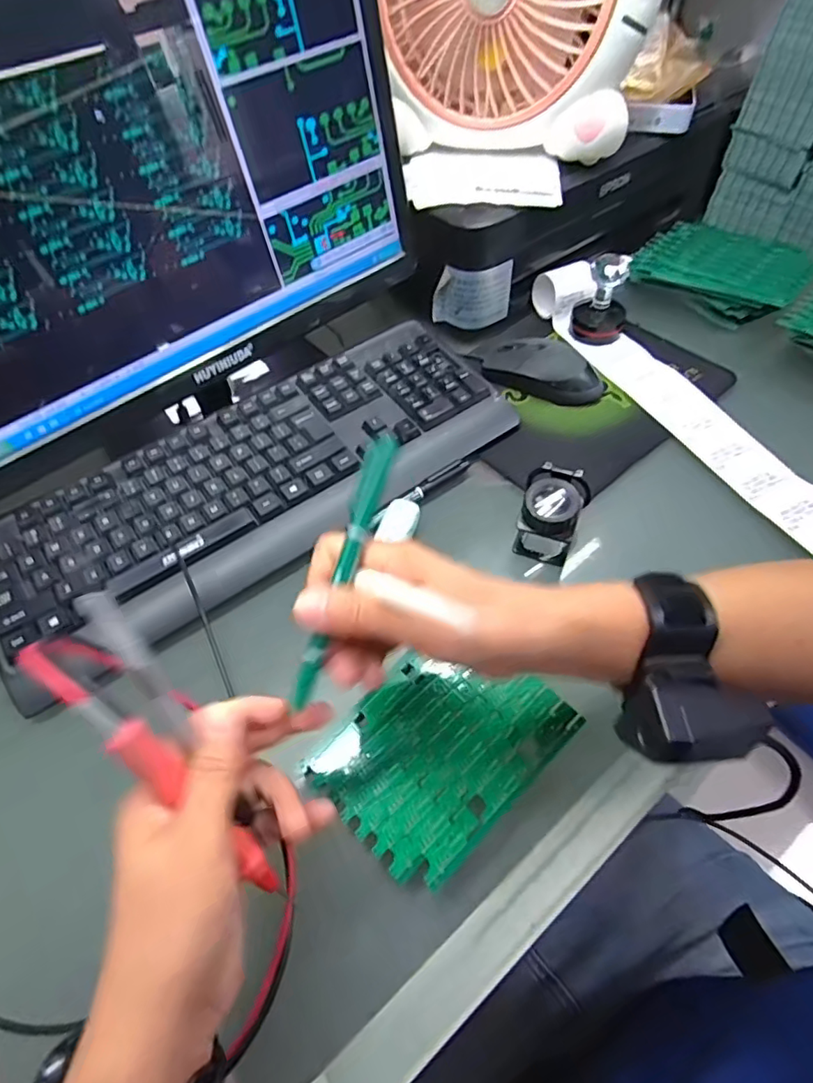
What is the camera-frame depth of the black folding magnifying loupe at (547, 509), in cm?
41.0
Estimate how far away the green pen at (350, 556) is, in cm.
27.0
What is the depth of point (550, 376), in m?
0.503
